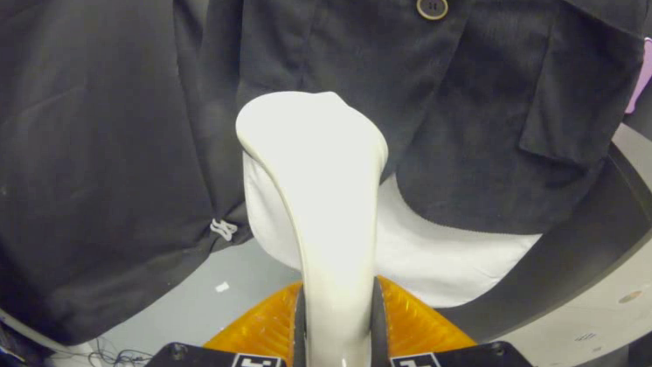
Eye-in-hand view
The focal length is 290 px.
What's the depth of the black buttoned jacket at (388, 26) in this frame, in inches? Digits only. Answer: 7.0
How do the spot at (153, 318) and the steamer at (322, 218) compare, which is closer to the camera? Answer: steamer at (322, 218)
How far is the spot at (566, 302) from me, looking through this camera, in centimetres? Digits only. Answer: 19.5
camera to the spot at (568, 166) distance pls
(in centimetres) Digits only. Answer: 18.3
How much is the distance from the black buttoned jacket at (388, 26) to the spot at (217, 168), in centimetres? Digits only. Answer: 114.1
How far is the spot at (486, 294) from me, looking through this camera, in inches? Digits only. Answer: 12.5
